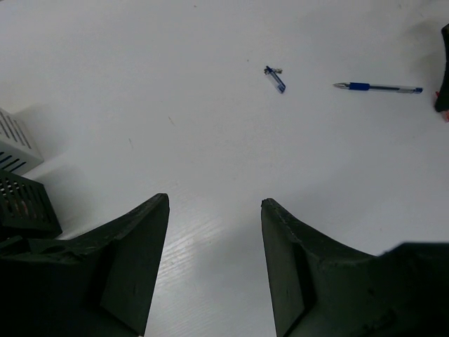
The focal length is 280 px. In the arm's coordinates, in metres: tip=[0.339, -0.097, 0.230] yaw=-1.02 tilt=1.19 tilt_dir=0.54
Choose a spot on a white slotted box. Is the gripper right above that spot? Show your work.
White slotted box: pixel (21, 156)
Where the gripper would land: (215, 235)
Error right in the image ≈ -0.244 m
Error up in the image ≈ 0.089 m
Image right, in the arm's axes = (cos(yaw), sin(yaw)) = (cos(-1.02), sin(-1.02)) = (0.523, -0.852)
Image up, in the arm's axes = (-sin(yaw), cos(yaw)) = (0.852, 0.523)
Move = error right × image right + error up × image up = -0.244 × (0.523, -0.852) + 0.089 × (0.852, 0.523) = (-0.052, 0.254) m
New position = tip + move = (0.339, -0.097) + (-0.052, 0.254) = (0.287, 0.157) m
Length of the move = √((-0.052)² + 0.254²) = 0.259 m
Lined up (within 0.02 m)? 0.259 ≥ 0.02, so no
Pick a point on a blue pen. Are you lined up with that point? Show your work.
Blue pen: pixel (362, 87)
Where the gripper would land: (215, 235)
Error right in the image ≈ 0.219 m
Error up in the image ≈ 0.220 m
Image right, in the arm's axes = (cos(yaw), sin(yaw)) = (cos(-1.02), sin(-1.02)) = (0.523, -0.852)
Image up, in the arm's axes = (-sin(yaw), cos(yaw)) = (0.852, 0.523)
Move = error right × image right + error up × image up = 0.219 × (0.523, -0.852) + 0.220 × (0.852, 0.523) = (0.302, -0.072) m
New position = tip + move = (0.339, -0.097) + (0.302, -0.072) = (0.641, -0.169) m
Length of the move = √(0.302² + (-0.072)²) = 0.310 m
Lined up (within 0.02 m)? 0.310 ≥ 0.02, so no
